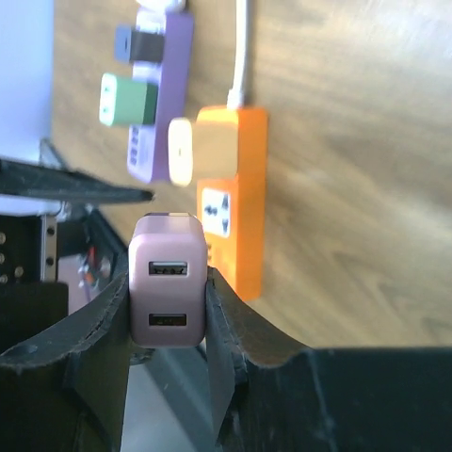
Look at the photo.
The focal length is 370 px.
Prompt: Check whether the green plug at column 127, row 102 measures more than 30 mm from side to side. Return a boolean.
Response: True

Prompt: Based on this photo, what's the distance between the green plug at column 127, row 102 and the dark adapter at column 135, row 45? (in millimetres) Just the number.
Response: 46

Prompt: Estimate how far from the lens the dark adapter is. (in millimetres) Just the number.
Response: 311

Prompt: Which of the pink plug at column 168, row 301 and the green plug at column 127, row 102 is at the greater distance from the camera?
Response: green plug

